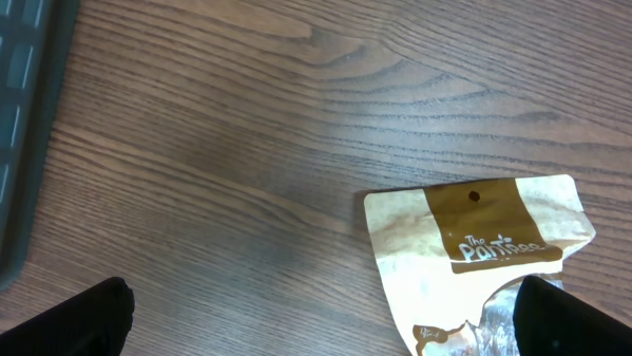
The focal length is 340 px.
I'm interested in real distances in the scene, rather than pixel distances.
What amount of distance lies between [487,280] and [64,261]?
0.307 metres

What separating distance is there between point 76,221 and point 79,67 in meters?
0.115

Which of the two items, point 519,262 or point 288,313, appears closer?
point 519,262

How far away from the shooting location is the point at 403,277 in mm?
218

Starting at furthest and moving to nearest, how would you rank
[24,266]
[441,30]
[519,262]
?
1. [24,266]
2. [441,30]
3. [519,262]

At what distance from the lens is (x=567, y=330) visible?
2.74 inches

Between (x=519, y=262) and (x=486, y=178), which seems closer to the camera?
(x=519, y=262)

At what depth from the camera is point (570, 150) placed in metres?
0.250

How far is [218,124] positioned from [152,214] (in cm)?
8.6

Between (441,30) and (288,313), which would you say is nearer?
(441,30)

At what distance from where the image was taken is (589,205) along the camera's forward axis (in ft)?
0.837

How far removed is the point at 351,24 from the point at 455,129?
105mm

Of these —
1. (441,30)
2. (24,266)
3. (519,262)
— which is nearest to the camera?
(519,262)

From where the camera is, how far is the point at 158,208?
257 mm

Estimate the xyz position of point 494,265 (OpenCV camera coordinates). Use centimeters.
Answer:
(10.9, 5.4, 20.9)

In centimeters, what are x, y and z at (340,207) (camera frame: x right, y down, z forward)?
(1.8, 2.2, 25.6)

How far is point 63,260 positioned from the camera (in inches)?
10.35

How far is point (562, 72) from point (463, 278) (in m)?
0.165

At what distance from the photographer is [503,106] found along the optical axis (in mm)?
247

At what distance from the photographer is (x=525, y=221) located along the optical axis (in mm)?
230

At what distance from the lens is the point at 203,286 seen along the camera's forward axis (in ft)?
0.867

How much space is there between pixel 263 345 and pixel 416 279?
136mm

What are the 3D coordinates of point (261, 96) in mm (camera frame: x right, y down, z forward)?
(-40, -59, 247)
